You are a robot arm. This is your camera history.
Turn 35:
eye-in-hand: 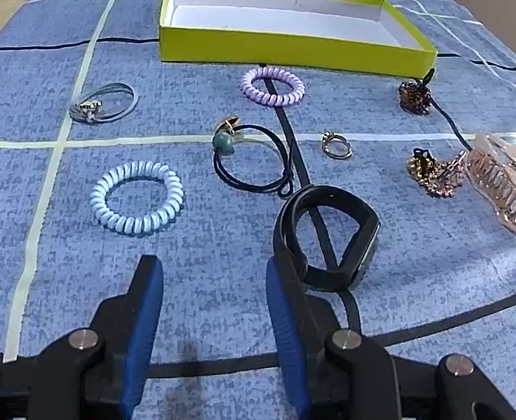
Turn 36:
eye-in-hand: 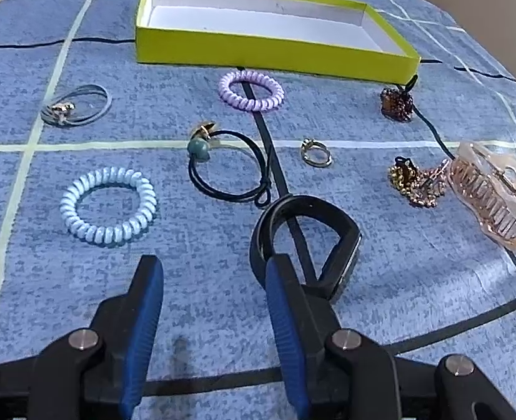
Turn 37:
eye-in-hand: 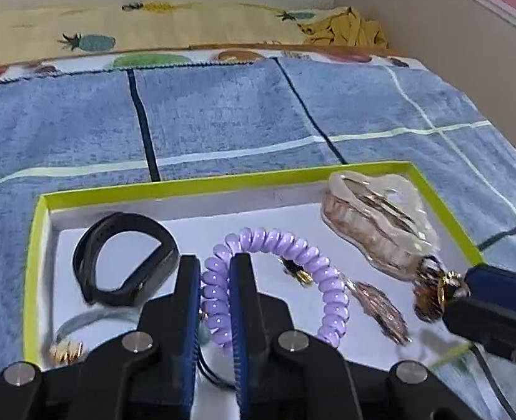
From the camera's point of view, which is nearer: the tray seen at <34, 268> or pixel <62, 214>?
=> Of the two, the tray seen at <34, 268> and pixel <62, 214>, the one nearest the camera is the tray seen at <34, 268>.
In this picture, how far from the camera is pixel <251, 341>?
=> Pixel <251, 341> sits 3.3 inches from the camera.
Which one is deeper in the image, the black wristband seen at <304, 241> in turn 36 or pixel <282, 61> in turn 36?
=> As for pixel <282, 61> in turn 36 and the black wristband seen at <304, 241> in turn 36, the farther away is pixel <282, 61> in turn 36.
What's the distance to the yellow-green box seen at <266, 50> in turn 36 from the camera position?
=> The yellow-green box seen at <266, 50> in turn 36 is at a depth of 12.4 inches.
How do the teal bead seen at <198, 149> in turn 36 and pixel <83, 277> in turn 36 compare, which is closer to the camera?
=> Looking at the teal bead seen at <198, 149> in turn 36 and pixel <83, 277> in turn 36, the camera sits closer to pixel <83, 277> in turn 36.
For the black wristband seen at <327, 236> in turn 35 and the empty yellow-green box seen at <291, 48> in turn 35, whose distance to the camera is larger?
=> From the camera's viewpoint, the farther of the black wristband seen at <327, 236> in turn 35 and the empty yellow-green box seen at <291, 48> in turn 35 is the empty yellow-green box.
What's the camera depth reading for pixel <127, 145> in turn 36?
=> The estimated depth of pixel <127, 145> in turn 36 from the camera is 9.4 inches.
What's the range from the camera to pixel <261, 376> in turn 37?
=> The distance between the camera and pixel <261, 376> in turn 37 comes out to 3.0 inches.
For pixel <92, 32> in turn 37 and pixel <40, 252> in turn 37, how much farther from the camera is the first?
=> The camera's distance to pixel <92, 32> in turn 37 is greater than its distance to pixel <40, 252> in turn 37 by 30.7 inches.
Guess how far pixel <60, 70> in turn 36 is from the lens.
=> In camera coordinates, pixel <60, 70> in turn 36 has a depth of 11.1 inches.
